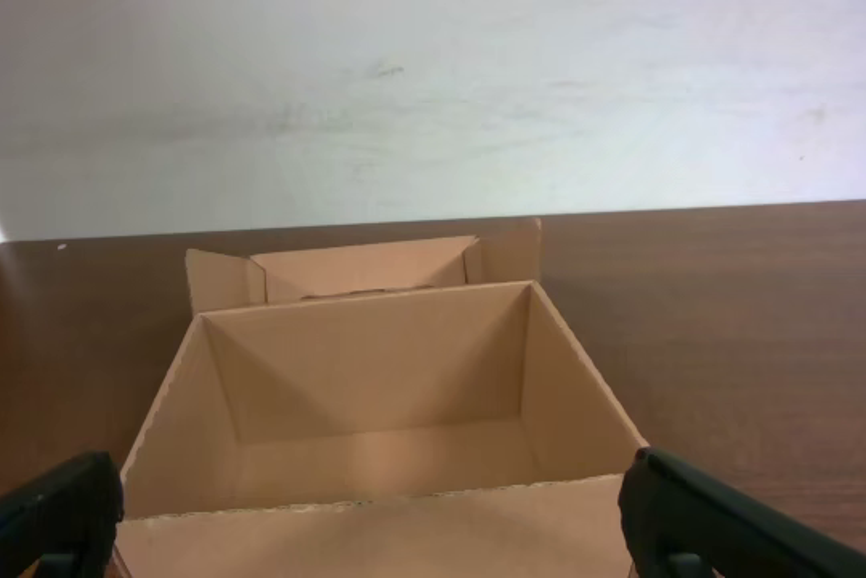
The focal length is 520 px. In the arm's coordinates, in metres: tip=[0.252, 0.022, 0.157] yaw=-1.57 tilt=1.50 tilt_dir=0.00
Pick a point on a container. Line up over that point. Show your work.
Container: pixel (379, 386)
Spot straight below the gripper: below the image
Offset right in the image ≈ -0.011 m
Offset up in the image ≈ 0.182 m
Image right, in the arm's axes = (cos(yaw), sin(yaw)) = (cos(-1.57), sin(-1.57)) = (0.001, -1.000)
Image up, in the arm's axes = (-sin(yaw), cos(yaw)) = (1.000, 0.001)
Move = offset right × image right + offset up × image up = -0.011 × (0.001, -1.000) + 0.182 × (1.000, 0.001) = (0.182, 0.011) m
Goal = tip + move = (0.252, 0.022) + (0.182, 0.011) = (0.434, 0.033) m
Length of the move = √(0.182² + 0.011²) = 0.182 m
Lined up before the move (within 0.02 m)? 0.182 ≥ 0.02, so no
